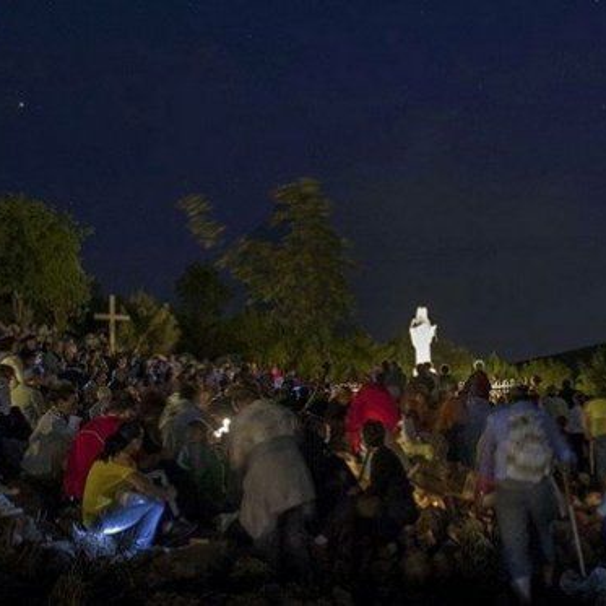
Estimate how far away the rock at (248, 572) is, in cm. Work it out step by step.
Edges: (228, 573), (270, 573)
Actual span ≈ 32.2 cm
Apparent span = 270 − 228 = 42 px
Focal length ≈ 1140 px
Distance = focal length × actual span ÷ apparent span = 1140 × 32.2 ÷ 42 = 874.0 cm
